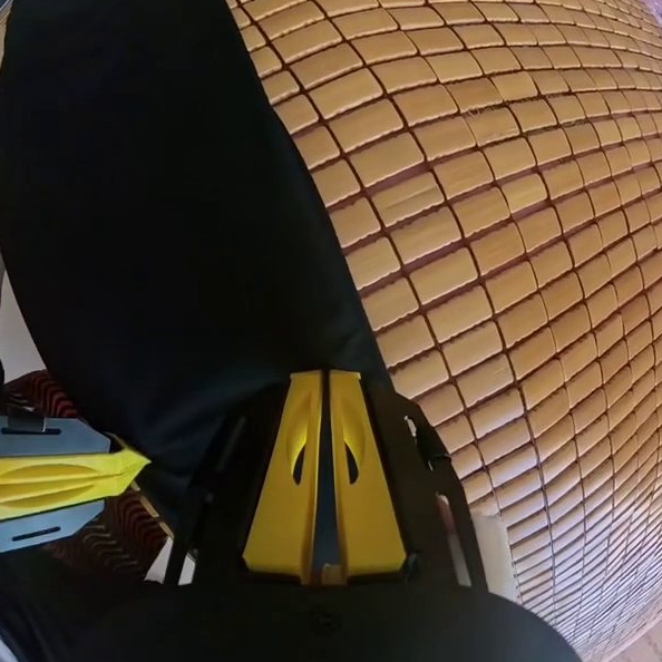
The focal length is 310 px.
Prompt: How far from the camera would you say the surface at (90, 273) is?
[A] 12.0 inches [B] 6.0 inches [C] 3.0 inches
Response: B

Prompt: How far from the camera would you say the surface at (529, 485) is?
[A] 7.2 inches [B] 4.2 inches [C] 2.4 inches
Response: A

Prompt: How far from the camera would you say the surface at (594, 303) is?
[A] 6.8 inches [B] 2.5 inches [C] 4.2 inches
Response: A

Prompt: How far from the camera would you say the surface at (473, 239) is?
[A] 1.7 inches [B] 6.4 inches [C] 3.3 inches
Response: B

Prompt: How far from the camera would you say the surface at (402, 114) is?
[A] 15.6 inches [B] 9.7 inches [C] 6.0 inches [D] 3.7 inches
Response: C

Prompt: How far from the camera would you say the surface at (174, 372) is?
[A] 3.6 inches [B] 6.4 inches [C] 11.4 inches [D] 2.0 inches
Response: B

